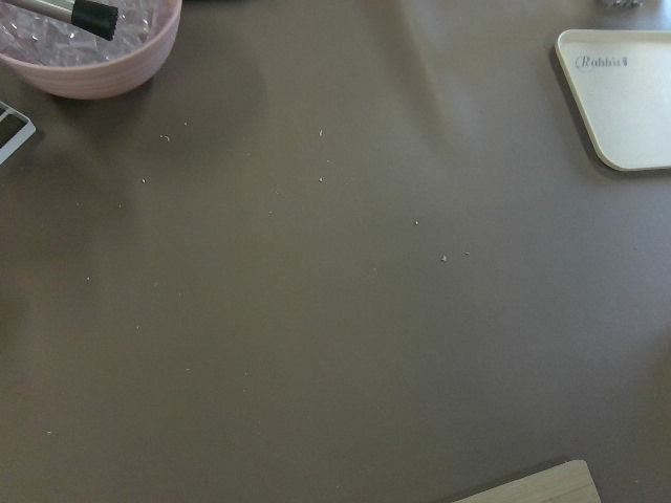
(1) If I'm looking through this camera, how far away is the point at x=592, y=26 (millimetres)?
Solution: 697 mm
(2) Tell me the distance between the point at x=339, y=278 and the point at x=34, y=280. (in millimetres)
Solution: 282 mm
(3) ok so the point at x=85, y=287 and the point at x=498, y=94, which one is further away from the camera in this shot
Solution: the point at x=498, y=94
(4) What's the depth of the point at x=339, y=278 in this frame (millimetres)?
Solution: 494 mm
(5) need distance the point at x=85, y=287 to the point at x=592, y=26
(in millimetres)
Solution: 740 mm
